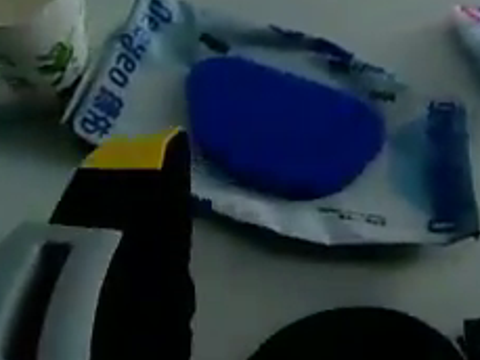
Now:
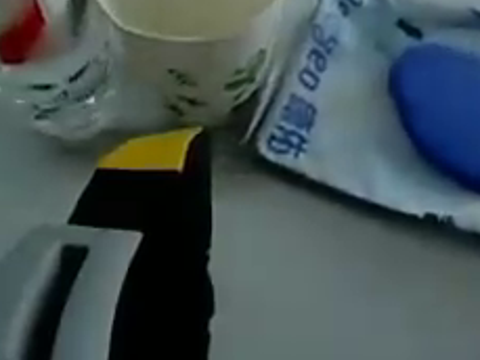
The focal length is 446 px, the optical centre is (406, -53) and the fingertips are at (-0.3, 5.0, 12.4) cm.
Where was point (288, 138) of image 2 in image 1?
[97, 121]
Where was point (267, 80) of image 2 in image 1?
[83, 75]
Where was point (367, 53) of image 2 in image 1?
[171, 61]
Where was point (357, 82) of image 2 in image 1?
[159, 84]
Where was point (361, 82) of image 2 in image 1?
[163, 84]
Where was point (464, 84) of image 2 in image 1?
[253, 94]
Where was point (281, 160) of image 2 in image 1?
[90, 138]
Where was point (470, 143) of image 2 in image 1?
[246, 144]
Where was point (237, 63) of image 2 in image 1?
[39, 51]
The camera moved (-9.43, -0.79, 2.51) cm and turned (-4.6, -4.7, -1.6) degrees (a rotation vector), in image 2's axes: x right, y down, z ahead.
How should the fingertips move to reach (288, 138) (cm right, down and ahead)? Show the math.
Same point in image 1: (97, 121)
Lens distortion: too large to triangulate
Estimated depth ≈ 16.2 cm
Right of the camera ≈ -4.7 cm
Down from the camera ≈ 7.6 cm
Offset = (right, down, depth) - fingertips = (-4.7, 7.6, 16.2) - (-0.3, 5.0, 12.4) = (-4.4, 2.6, 3.8) cm
Would closing now pinch that exact spot? no
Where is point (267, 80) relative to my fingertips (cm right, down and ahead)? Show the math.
Same point in image 1: (83, 75)
Lens distortion: too large to triangulate
Estimated depth ≈ 16.9 cm
Right of the camera ≈ -5.6 cm
Down from the camera ≈ 5.4 cm
Offset = (right, down, depth) - fingertips = (-5.6, 5.4, 16.9) - (-0.3, 5.0, 12.4) = (-5.3, 0.4, 4.5) cm
Would closing now pinch that exact spot? no
